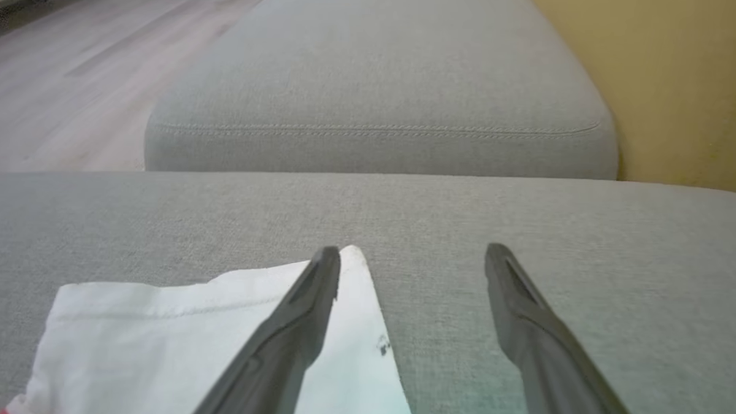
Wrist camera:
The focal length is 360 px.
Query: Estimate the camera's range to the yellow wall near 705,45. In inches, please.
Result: approx. 11.3in
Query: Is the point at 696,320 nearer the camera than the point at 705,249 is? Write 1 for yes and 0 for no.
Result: 1
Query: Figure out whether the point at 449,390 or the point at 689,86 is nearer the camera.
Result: the point at 449,390
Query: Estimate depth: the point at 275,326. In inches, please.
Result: approx. 3.2in
